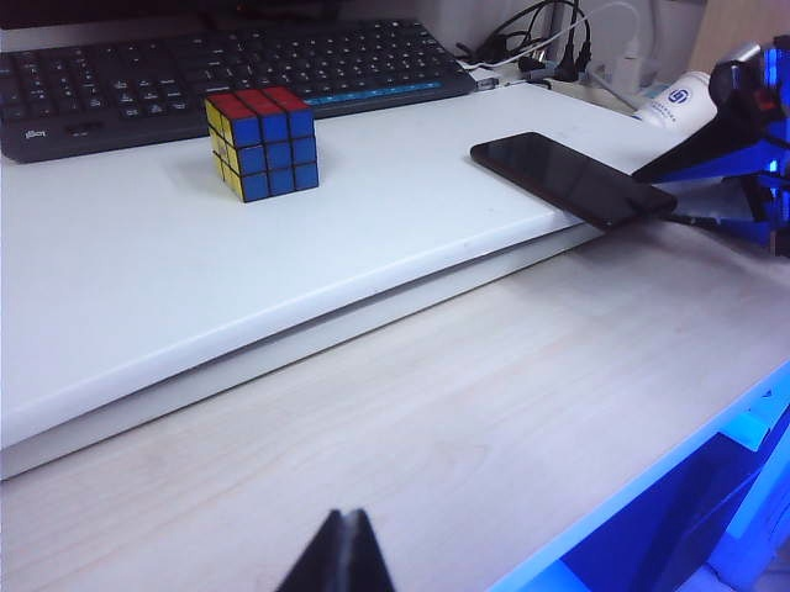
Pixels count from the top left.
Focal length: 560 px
| estimated width of the cube near 262,130 (m) | 0.07 |
